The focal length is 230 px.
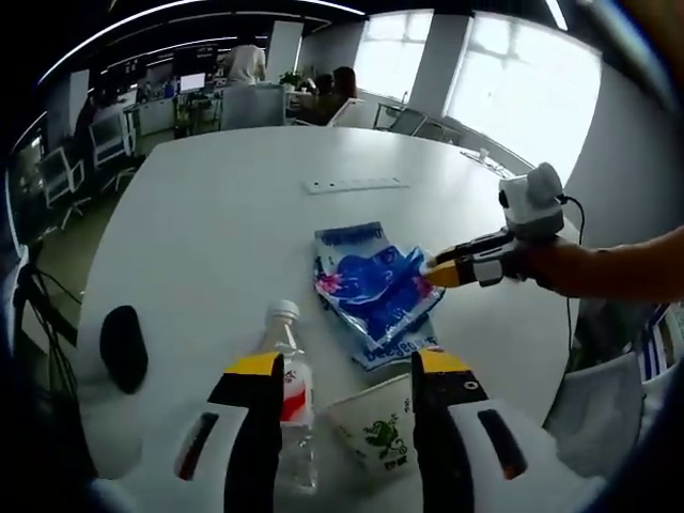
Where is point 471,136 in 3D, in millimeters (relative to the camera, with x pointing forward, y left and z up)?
(2070, -1444, 1379)

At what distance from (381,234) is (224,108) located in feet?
4.76

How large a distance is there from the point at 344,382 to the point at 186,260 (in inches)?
10.04

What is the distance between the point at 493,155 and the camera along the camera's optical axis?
192.5cm

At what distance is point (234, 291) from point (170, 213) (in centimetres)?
23.5

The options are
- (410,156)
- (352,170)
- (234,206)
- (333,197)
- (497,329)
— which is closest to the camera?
(497,329)

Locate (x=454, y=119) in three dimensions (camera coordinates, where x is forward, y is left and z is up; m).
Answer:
(2.182, -1.317, 1.669)

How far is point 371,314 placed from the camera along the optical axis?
228 mm

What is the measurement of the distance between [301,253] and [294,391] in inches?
7.91

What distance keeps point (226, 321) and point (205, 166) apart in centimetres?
45.1

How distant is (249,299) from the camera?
0.24 metres

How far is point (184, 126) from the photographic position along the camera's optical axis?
8.594 ft

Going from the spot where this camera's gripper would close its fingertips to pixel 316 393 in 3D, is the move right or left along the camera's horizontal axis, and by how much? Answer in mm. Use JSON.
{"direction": "left", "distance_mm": 26}

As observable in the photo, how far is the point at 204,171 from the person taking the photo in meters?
0.44

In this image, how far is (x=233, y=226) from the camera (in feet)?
1.05

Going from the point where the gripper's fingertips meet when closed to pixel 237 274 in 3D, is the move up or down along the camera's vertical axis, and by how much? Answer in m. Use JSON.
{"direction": "up", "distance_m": 0.026}

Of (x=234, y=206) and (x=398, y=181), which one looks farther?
(x=398, y=181)

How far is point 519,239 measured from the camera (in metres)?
0.20

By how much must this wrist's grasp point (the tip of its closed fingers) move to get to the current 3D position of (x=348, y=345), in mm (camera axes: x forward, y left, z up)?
(99, -4, -45)

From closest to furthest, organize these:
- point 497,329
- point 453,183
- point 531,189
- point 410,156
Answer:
point 531,189 → point 497,329 → point 453,183 → point 410,156

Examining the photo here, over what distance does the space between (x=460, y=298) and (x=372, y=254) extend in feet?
0.49

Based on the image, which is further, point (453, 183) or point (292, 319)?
point (453, 183)

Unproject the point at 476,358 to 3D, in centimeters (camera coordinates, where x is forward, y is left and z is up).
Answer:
(23.2, -16.4, -13.3)

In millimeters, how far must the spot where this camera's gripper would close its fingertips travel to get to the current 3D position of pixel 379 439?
82

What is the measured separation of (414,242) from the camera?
0.38 m

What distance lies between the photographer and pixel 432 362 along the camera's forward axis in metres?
0.09

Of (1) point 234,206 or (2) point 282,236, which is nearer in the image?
(2) point 282,236
